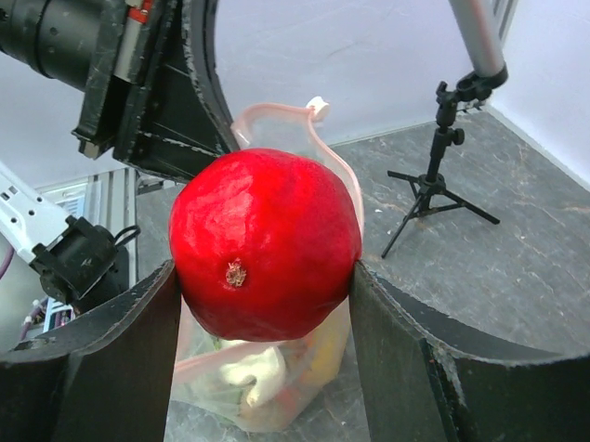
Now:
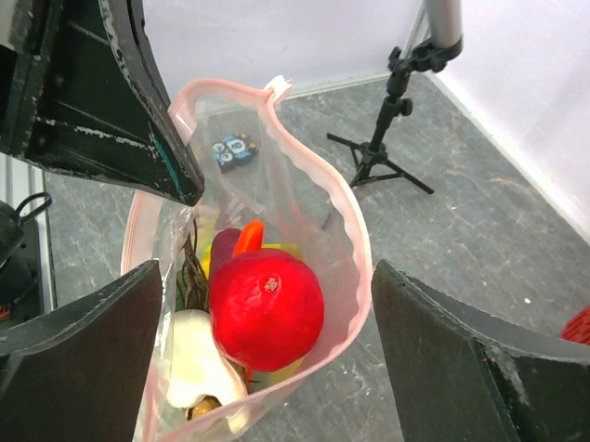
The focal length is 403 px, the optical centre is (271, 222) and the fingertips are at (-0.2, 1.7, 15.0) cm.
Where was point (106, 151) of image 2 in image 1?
[184, 160]
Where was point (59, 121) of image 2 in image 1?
[154, 134]
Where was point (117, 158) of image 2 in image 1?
[191, 164]
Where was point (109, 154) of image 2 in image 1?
[186, 162]
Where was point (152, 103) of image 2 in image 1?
[219, 120]
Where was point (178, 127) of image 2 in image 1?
[238, 140]
